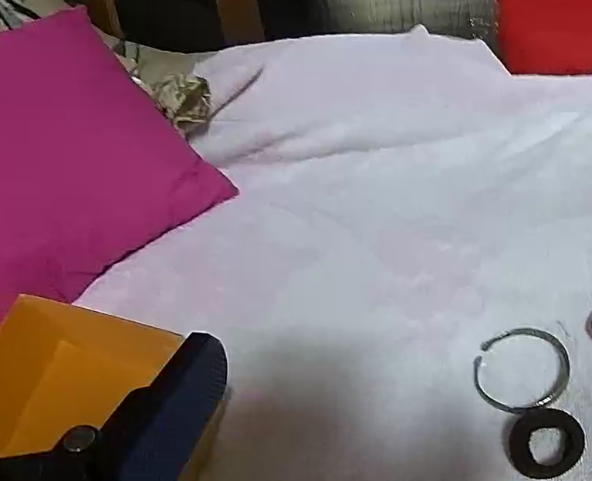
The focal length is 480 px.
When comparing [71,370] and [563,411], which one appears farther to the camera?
[71,370]

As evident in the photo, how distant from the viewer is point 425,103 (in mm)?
555

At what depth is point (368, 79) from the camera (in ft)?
1.945

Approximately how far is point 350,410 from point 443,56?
49.7cm

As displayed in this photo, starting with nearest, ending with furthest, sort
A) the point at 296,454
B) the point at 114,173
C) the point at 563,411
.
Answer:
the point at 563,411
the point at 296,454
the point at 114,173

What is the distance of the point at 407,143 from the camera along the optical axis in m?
0.533

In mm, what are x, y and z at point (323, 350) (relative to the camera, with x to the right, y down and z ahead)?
(17, 76, 325)

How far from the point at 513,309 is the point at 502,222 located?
0.321 feet

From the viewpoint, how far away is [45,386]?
359 mm

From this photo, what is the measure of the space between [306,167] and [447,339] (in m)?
0.310

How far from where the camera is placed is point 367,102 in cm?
57.8

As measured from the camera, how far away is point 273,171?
0.576 metres

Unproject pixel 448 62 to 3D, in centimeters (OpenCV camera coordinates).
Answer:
(19.7, -23.8, 57.7)

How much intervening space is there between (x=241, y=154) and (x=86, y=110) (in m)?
0.219

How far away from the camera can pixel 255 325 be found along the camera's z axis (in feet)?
1.188

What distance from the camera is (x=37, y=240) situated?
0.425 meters

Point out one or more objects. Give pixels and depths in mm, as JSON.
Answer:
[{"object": "pale pink bedspread", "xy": [425, 197], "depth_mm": 438}]

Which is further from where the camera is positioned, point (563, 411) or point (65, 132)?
point (65, 132)
